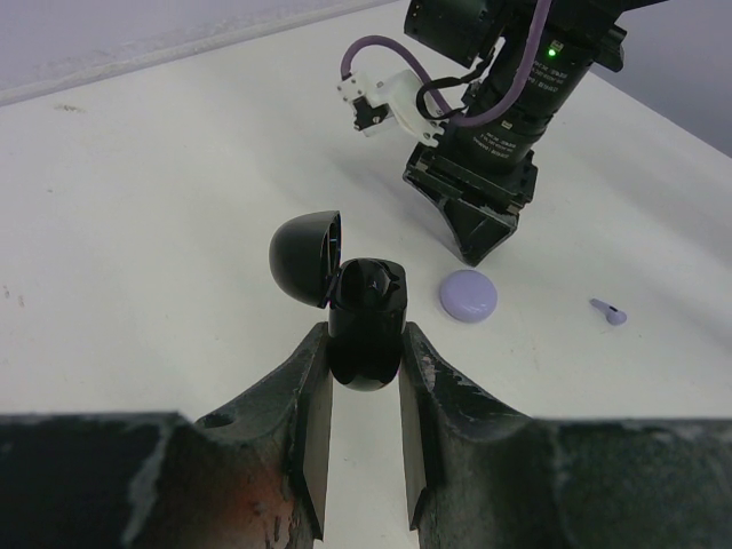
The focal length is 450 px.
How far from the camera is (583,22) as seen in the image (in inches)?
10.19

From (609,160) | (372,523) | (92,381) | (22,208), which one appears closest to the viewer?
(372,523)

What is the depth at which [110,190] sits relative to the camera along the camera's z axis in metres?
0.421

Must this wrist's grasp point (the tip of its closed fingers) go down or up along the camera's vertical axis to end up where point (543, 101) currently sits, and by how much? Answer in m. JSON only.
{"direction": "up", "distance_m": 0.135}

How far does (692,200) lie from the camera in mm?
527

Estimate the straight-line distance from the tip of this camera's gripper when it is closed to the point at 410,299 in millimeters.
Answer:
248

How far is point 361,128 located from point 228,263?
6.43 inches

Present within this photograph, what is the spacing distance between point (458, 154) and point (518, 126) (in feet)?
0.164

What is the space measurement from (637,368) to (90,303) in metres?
0.460

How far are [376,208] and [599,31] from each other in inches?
9.61

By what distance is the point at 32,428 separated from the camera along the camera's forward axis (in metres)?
0.034

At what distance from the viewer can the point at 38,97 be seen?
48.3cm

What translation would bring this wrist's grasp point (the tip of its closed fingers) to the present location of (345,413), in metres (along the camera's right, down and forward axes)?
(-0.018, 0.084, 0.180)

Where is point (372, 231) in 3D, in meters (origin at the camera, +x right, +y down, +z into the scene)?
(-0.001, -0.041, 0.435)

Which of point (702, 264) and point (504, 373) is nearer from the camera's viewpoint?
point (504, 373)

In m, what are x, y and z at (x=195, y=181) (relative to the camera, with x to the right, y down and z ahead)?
(-0.177, -0.092, 0.441)

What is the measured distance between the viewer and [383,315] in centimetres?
12.2

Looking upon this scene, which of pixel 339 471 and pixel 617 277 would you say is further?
pixel 617 277

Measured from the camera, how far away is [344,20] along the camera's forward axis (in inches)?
26.17

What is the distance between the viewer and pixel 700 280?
0.454m

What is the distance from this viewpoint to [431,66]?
62.2 cm

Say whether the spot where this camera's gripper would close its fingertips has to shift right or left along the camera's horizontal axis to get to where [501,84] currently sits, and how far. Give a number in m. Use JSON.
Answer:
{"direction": "right", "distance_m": 0.089}

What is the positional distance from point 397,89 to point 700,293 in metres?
0.367

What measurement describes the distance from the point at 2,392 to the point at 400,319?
1.074 ft

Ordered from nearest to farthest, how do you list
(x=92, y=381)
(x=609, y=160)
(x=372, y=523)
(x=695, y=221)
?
1. (x=372, y=523)
2. (x=92, y=381)
3. (x=695, y=221)
4. (x=609, y=160)

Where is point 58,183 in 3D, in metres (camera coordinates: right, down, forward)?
(-0.297, -0.085, 0.418)

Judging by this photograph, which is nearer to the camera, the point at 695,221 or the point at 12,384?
the point at 12,384
